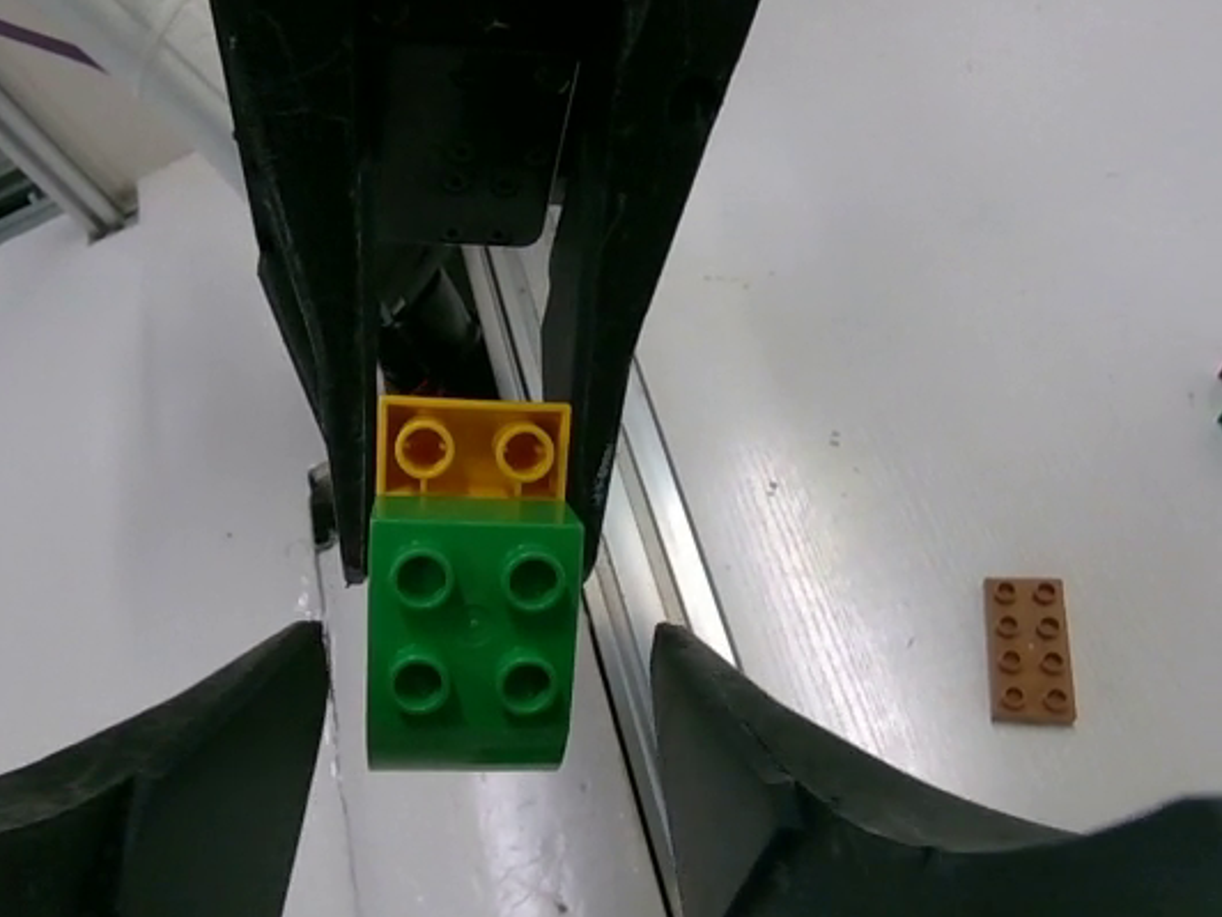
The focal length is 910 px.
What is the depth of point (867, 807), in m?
0.07
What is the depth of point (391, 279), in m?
0.46
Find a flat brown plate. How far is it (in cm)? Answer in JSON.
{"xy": [1030, 649], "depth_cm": 39.2}
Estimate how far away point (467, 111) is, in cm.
16.7
